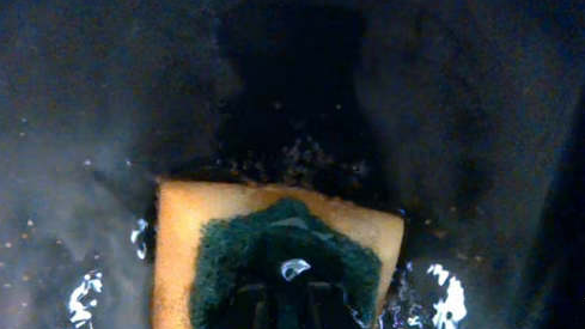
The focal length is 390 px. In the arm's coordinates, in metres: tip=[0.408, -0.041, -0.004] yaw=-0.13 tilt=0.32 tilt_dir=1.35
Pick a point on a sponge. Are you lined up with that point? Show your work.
Sponge: pixel (184, 264)
Going straight down, the gripper lands at: (285, 294)
Gap right in the image ≈ -0.023 m
Gap up in the image ≈ 0.012 m
Image right, in the arm's axes = (cos(yaw), sin(yaw)) = (cos(-0.13), sin(-0.13)) = (0.992, -0.130)
Image up, in the arm's axes = (-sin(yaw), cos(yaw)) = (0.130, 0.992)
Move = gap right × image right + gap up × image up = -0.023 × (0.992, -0.130) + 0.012 × (0.130, 0.992) = (-0.021, 0.015) m
New position = tip + move = (0.408, -0.041) + (-0.021, 0.015) = (0.387, -0.026) m
Length of the move = √((-0.021)² + 0.015²) = 0.026 m
Lined up (within 0.02 m)? 0.026 ≥ 0.02, so no
